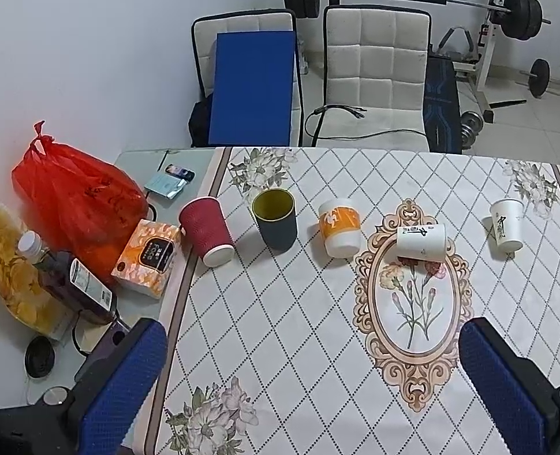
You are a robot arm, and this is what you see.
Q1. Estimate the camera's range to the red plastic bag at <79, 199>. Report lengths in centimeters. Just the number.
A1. 59.5

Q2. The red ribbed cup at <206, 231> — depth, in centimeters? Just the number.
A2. 63.3

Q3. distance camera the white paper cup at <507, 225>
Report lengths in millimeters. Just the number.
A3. 572

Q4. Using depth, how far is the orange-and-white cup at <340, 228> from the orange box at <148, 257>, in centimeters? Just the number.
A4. 35.5

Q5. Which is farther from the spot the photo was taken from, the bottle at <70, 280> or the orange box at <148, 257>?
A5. orange box

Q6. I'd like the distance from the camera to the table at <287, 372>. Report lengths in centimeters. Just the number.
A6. 53.8

